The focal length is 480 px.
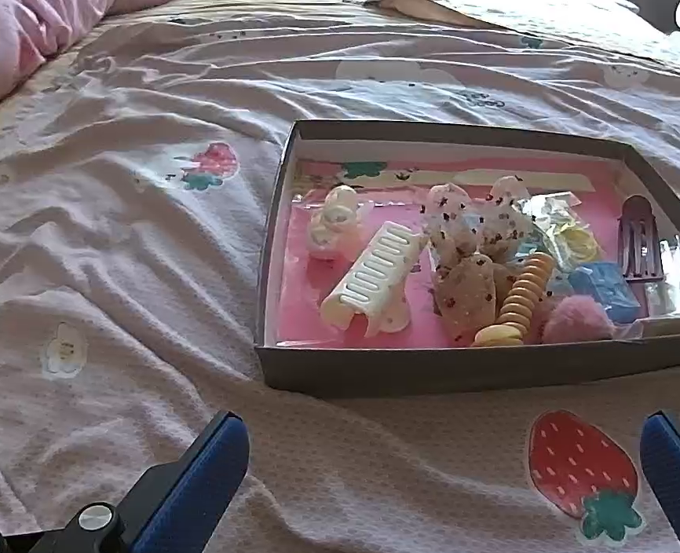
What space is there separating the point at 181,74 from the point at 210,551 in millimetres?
552

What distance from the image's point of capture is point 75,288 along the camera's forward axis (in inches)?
10.90

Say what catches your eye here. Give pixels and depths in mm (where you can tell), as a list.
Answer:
- polka-dot bow (474, 241): 275 mm
- pink pompom (580, 320): 227 mm
- shallow dark box (498, 371): 220 mm
- pink bedspread (50, 272): 289 mm
- orange spiral hair tie (521, 300)
- dark red hair clip (637, 237): 302 mm

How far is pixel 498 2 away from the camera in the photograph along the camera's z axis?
96.9 centimetres

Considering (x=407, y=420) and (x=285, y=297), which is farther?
(x=285, y=297)

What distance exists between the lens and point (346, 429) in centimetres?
21.1

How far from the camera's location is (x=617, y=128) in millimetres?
476

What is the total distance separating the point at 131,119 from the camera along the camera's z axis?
0.43 m

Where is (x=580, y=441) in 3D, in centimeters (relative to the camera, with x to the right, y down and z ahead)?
(11.6, 8.3, 20.8)

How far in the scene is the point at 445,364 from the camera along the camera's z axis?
0.21 meters

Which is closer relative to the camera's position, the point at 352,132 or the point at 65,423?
the point at 65,423

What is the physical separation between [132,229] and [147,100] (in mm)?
220

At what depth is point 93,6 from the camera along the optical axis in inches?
29.81

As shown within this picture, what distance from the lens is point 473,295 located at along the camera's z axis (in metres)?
0.25

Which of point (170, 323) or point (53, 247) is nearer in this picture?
point (170, 323)

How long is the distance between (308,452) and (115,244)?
20.9 centimetres

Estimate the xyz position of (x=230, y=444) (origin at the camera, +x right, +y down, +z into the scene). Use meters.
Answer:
(-0.026, 0.038, 0.105)

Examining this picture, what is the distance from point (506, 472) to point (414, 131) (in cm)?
27.4
